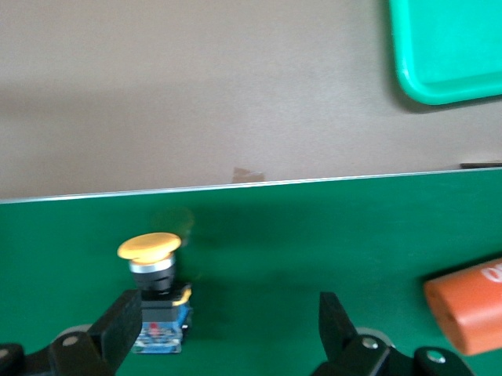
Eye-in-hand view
Question: Which side should the yellow cap at (149, 248) be moved toward, right or left in this photo, to come in line with the gripper?
Answer: right

Question: right or left: where does the orange cylinder at (464, 298) have to go to get to the yellow cap at (149, 248)?
Answer: left

Question: gripper goes 0.02 meters forward, fingertips short of the yellow cap at (149, 248)? (yes/no)
Answer: yes

